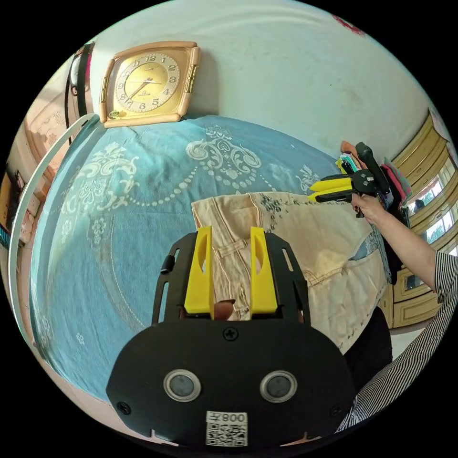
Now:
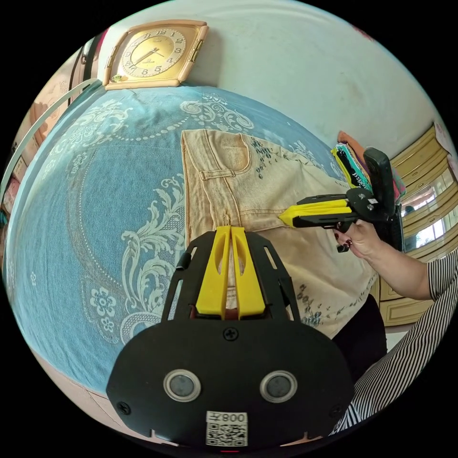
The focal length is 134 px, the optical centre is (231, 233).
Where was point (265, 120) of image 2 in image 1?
[271, 150]
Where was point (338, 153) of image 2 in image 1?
[343, 164]
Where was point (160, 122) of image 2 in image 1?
[170, 178]
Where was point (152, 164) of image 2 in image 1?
[175, 235]
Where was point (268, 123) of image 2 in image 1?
[273, 154]
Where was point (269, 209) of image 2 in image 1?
hidden
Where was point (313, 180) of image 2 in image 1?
[321, 212]
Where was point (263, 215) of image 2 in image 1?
hidden
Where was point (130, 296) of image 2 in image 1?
hidden
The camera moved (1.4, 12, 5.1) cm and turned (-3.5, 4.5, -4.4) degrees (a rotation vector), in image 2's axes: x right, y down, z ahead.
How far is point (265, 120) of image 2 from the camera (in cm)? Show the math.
In image 1: (271, 150)
Lens distortion: too large to triangulate
Depth ≈ 49.7 cm
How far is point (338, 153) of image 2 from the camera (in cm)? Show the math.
In image 1: (343, 164)
Lens distortion: too large to triangulate
Depth ≈ 79.5 cm
